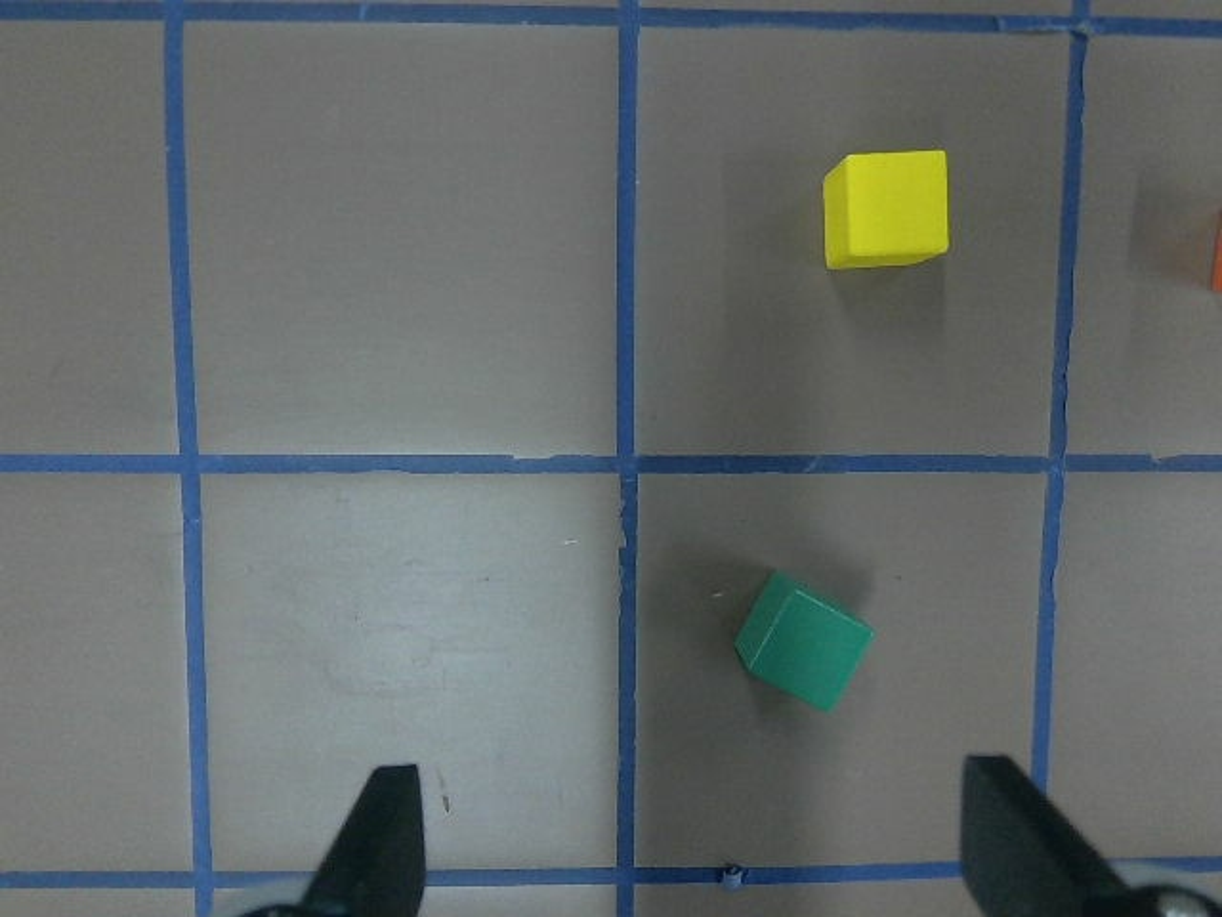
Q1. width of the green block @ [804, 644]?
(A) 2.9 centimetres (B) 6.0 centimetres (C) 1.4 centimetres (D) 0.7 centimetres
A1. (B) 6.0 centimetres

